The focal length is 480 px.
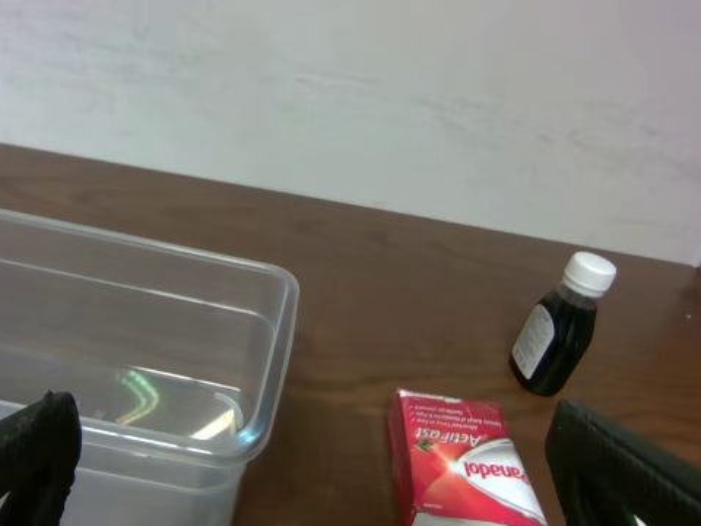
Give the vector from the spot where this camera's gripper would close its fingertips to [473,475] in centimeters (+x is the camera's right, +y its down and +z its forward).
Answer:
(7.3, 7.8, 16.2)

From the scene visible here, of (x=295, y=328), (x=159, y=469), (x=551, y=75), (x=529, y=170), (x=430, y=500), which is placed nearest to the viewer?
(x=159, y=469)

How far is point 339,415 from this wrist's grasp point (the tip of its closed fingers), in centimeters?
23.2

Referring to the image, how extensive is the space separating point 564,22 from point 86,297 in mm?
540

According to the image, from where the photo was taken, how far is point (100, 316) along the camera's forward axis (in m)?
0.292

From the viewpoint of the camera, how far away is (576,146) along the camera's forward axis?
595 mm

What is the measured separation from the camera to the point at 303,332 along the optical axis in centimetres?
38.2

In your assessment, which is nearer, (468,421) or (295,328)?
(468,421)

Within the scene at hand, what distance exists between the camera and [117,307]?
0.287 meters

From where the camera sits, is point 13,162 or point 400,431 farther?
point 13,162

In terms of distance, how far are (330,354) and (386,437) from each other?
8.1 cm

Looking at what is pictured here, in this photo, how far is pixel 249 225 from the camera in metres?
0.511

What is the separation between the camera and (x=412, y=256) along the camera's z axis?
53.2 cm

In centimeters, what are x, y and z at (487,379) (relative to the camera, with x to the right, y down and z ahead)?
(10.7, 9.2, 38.4)

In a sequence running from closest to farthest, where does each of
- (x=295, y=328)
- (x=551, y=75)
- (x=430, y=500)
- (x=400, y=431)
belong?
1. (x=430, y=500)
2. (x=400, y=431)
3. (x=295, y=328)
4. (x=551, y=75)

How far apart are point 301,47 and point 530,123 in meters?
0.283

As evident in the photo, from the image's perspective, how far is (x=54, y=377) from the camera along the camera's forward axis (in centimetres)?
28.6

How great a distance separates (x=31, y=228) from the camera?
0.833 ft

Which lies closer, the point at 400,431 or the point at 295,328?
the point at 400,431

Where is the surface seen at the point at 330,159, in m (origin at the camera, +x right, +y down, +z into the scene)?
(-0.025, -0.128, 0.587)

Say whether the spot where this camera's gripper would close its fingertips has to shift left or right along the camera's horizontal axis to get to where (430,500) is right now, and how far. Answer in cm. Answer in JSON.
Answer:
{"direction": "right", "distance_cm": 4.7}

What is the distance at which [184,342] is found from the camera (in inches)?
11.84

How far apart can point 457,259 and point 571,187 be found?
0.636 feet

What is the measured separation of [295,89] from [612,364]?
428 mm

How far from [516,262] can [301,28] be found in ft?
1.189

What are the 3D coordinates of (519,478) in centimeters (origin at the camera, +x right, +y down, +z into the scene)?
(9.0, 11.5, 26.1)

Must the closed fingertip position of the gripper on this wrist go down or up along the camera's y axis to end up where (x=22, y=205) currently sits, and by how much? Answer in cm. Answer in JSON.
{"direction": "up", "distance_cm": 9.3}
